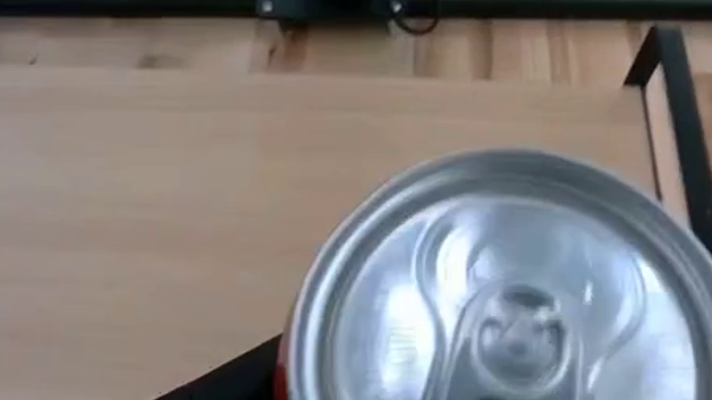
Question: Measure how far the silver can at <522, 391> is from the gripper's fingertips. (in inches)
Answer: around 2 inches

